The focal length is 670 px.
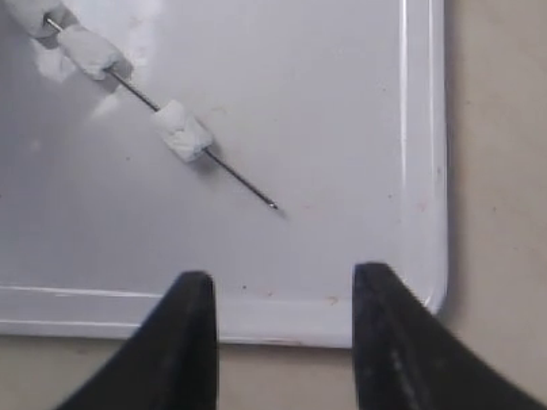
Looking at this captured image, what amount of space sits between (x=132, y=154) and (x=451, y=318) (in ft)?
0.52

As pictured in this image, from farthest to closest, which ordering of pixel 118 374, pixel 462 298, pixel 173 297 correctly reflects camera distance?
1. pixel 462 298
2. pixel 173 297
3. pixel 118 374

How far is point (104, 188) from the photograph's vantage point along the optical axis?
30.9 centimetres

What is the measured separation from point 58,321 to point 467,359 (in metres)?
0.24

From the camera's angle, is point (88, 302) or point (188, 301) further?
point (88, 302)

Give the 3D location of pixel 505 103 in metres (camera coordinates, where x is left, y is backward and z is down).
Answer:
(-0.105, -0.299, -0.046)

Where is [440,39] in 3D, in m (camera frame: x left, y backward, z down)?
(-0.076, -0.298, -0.075)

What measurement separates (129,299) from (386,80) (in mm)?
152

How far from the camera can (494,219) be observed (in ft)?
0.96

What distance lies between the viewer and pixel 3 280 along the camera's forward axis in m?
0.31

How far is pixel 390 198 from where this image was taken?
29.8 centimetres

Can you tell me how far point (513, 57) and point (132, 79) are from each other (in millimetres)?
178

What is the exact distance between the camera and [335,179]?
301 mm

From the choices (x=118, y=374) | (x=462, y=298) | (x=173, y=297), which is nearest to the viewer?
(x=118, y=374)

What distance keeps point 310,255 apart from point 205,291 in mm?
191

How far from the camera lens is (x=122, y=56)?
1.036 ft

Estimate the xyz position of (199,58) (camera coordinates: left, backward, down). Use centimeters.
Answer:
(3.5, -31.2, -6.9)

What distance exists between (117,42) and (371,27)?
12.2 centimetres

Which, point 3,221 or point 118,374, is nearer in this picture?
point 118,374

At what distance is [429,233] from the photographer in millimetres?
291

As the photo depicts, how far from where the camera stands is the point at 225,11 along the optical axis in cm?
31.4

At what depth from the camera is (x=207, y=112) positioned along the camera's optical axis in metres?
0.31

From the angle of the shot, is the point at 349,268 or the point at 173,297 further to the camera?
the point at 349,268
